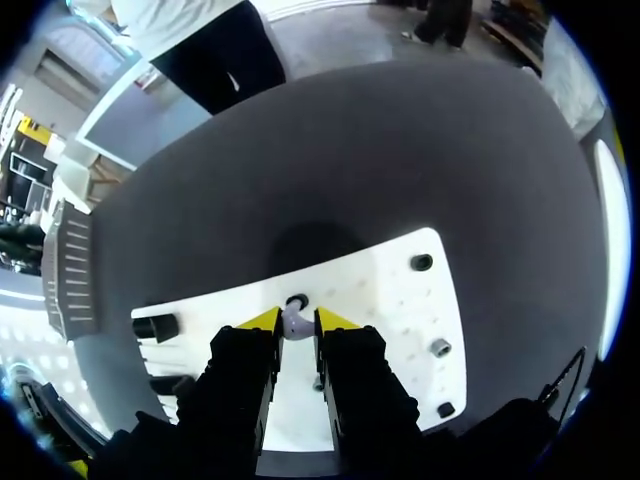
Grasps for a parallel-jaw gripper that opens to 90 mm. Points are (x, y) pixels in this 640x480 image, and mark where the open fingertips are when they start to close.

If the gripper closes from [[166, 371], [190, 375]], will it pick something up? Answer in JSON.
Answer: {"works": false, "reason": "misses"}

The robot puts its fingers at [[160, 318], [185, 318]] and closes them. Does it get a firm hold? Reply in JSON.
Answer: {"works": true}

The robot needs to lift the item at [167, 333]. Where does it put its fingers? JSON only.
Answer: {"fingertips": [[164, 306], [184, 344]]}

